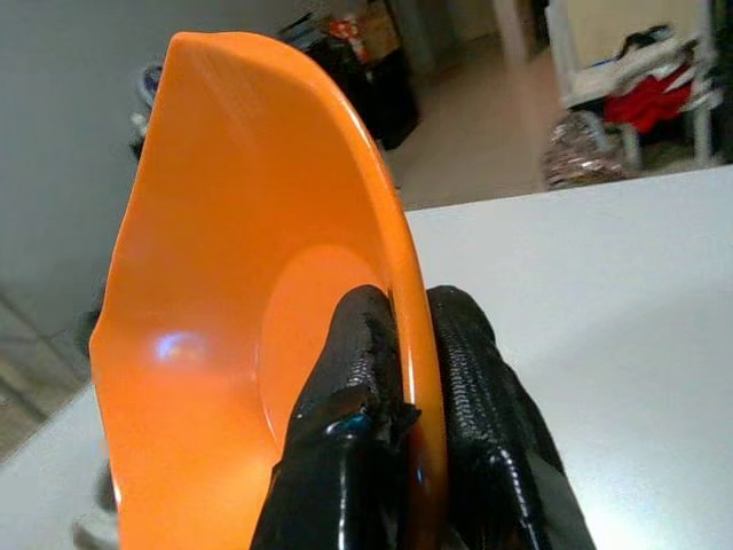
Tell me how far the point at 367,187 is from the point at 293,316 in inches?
4.09

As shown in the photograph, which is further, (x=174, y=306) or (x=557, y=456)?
(x=174, y=306)

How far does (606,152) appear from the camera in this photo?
4.532ft

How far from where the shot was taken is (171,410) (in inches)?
7.86

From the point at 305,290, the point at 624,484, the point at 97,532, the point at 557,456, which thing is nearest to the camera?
the point at 557,456

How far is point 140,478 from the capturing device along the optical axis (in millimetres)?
188

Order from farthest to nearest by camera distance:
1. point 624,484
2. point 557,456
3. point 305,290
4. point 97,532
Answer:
point 97,532 > point 624,484 > point 305,290 > point 557,456

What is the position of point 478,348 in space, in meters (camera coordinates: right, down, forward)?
(0.017, 0.012, 0.070)

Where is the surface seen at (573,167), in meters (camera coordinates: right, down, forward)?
(0.635, -0.310, 1.408)

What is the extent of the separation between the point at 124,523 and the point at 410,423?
172 millimetres

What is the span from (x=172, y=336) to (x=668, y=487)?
0.832 ft

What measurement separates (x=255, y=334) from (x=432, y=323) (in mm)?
134

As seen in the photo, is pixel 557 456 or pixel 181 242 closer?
pixel 557 456

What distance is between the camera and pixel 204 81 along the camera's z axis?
127 mm

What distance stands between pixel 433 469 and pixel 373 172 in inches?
1.82

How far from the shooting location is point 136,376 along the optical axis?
0.20 metres

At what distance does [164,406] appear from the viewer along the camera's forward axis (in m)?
0.20

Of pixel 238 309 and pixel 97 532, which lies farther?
pixel 97 532

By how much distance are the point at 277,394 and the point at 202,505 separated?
5.1 centimetres

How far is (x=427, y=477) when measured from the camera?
0.06 metres

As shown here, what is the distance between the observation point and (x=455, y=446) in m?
0.06

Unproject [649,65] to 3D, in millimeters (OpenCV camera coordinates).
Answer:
(778, -556, 1258)

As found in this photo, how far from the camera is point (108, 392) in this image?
202mm
